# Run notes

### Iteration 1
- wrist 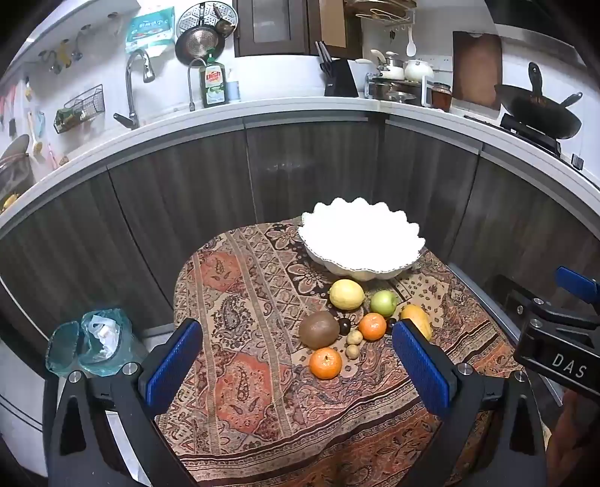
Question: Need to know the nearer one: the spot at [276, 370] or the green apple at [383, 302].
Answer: The spot at [276, 370] is nearer the lens.

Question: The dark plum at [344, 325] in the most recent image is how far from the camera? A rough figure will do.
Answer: The dark plum at [344, 325] in the most recent image sits about 0.37 metres away.

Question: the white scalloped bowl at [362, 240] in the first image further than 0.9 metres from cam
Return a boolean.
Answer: false


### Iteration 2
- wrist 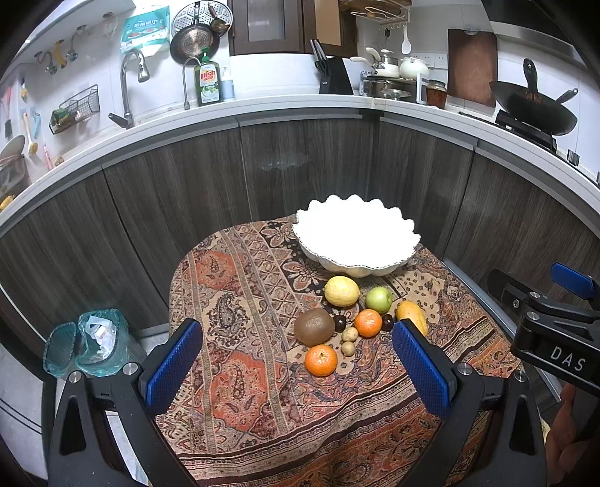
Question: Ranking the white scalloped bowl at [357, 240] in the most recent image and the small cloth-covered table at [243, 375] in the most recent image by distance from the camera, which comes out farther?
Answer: The white scalloped bowl is the farther one.

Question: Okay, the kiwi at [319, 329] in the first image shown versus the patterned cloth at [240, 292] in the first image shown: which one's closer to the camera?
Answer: The kiwi is nearer the lens.

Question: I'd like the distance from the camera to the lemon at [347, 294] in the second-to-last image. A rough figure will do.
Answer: The camera is 0.39 metres from the lemon at [347, 294] in the second-to-last image.

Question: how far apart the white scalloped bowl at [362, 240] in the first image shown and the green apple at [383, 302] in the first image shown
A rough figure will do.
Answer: Roughly 0.22 metres in a straight line.

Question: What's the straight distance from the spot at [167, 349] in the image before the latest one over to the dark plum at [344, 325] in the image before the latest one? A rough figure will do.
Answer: Best guess: 0.33 metres.

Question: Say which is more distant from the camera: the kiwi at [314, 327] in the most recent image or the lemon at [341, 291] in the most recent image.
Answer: The lemon, by depth.

